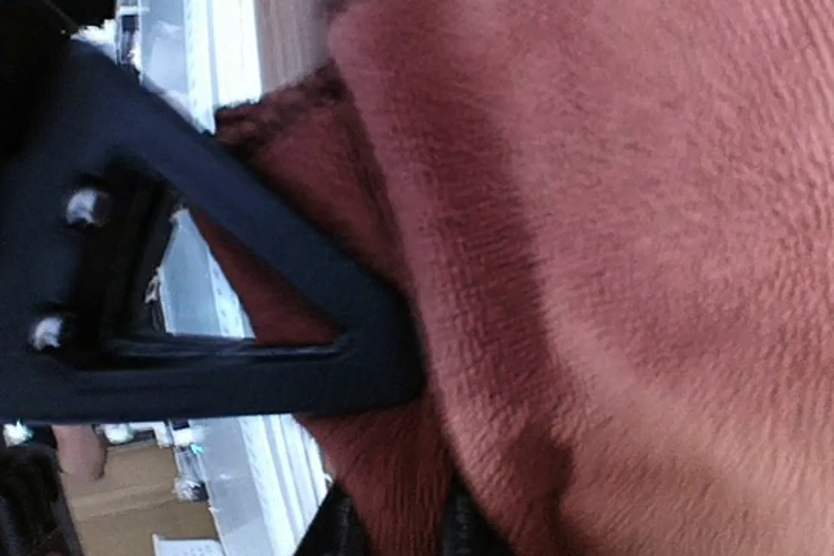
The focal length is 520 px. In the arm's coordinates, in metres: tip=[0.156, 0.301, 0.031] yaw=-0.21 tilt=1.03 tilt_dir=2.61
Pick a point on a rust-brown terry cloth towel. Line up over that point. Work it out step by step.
Rust-brown terry cloth towel: pixel (616, 272)
Where the gripper would land: (500, 448)
Gap right in the image ≈ 0.032 m
Gap up in the image ≈ 0.049 m
Image right, in the arm's axes = (cos(yaw), sin(yaw)) = (cos(-0.21), sin(-0.21)) = (0.978, -0.208)
Image up, in the arm's axes = (-sin(yaw), cos(yaw)) = (0.208, 0.978)
Move = gap right · image right + gap up · image up = 0.032 · (0.978, -0.208) + 0.049 · (0.208, 0.978) = (0.041, 0.041) m
Goal = tip + move = (0.156, 0.301) + (0.041, 0.041) = (0.197, 0.342) m
Length of the move = √(0.041² + 0.041²) = 0.058 m
Lined up already (within 0.02 m)? 0.058 ≥ 0.02, so no
